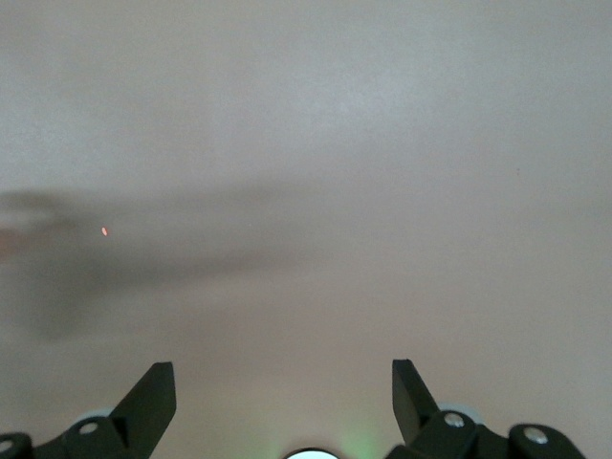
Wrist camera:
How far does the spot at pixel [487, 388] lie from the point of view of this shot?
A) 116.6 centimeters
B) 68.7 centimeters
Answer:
B)
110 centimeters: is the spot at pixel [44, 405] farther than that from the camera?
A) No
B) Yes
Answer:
A)
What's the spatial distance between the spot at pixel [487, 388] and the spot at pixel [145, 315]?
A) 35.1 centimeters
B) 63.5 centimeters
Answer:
B)
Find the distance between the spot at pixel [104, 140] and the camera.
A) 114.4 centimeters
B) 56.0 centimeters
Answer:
B)
